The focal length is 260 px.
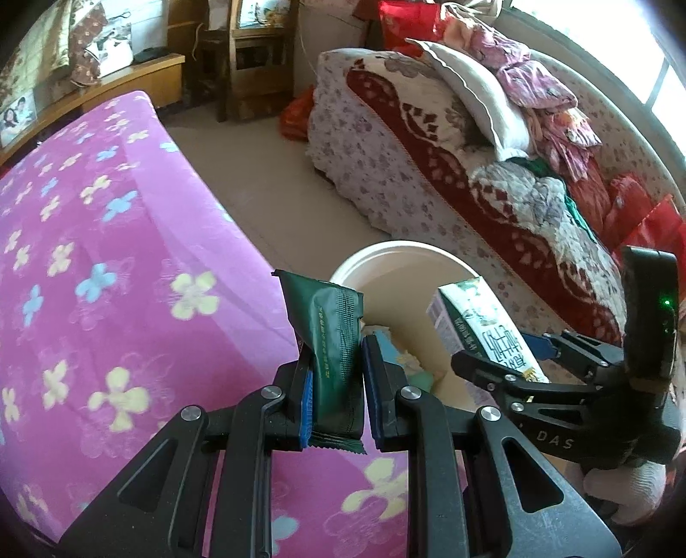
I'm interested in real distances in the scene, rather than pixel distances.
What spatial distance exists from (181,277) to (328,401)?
14.0 centimetres

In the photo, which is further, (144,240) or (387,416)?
(144,240)

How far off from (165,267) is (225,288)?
54 mm

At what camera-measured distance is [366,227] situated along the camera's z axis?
2.807ft

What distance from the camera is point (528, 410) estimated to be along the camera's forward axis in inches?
3.55

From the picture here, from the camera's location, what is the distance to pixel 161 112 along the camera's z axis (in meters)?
1.02

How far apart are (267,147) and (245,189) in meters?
0.30

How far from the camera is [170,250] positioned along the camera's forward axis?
6.94 inches

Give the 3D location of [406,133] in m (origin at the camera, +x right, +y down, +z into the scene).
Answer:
(0.156, -0.343, 0.535)

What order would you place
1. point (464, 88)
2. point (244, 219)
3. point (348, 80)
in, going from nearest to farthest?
point (464, 88), point (348, 80), point (244, 219)

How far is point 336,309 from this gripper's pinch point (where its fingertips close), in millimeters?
29

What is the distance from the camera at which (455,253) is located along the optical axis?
617 mm

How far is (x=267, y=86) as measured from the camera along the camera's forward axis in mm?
1015

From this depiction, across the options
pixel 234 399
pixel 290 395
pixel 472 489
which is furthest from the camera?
pixel 234 399

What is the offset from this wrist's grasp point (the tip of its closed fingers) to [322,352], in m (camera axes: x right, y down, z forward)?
(-0.007, -0.007, -0.029)

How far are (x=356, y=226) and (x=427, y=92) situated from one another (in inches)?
18.89

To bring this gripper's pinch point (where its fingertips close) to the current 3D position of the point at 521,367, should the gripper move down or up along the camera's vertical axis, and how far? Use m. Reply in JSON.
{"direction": "down", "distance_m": 0.023}

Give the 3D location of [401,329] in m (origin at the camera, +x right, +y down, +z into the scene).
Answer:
(0.121, 0.095, 0.500)

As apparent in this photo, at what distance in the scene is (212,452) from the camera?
0.06 metres

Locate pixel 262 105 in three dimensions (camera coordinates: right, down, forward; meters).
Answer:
(-0.389, -0.884, 1.084)

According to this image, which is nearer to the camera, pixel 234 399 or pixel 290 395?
pixel 290 395

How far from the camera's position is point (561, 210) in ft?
1.41

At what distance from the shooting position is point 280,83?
104.7 centimetres

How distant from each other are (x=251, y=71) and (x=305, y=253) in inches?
37.61

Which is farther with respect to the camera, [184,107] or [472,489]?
[184,107]

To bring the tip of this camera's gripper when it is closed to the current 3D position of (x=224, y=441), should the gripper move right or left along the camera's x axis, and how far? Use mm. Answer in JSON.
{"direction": "left", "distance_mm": 35}

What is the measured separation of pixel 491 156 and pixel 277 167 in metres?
0.76
